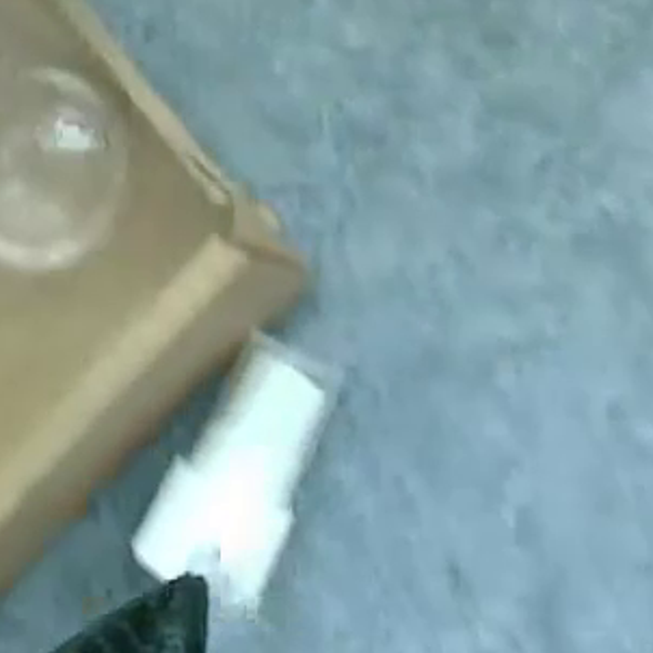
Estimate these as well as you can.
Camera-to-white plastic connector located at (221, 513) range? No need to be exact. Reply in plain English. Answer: That's 6in.
